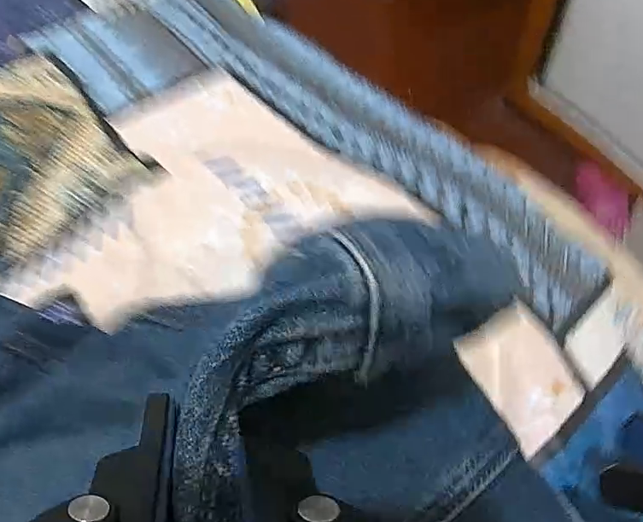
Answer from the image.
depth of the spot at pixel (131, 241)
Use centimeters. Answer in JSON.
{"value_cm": 24.9}
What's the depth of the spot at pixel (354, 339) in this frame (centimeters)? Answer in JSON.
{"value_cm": 13.7}
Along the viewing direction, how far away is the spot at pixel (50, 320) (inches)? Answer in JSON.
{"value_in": 8.2}
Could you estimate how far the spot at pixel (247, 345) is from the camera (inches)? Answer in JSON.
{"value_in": 4.6}
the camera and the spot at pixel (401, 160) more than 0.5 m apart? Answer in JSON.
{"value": false}
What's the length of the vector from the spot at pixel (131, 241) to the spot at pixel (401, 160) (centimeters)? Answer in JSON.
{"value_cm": 15.5}
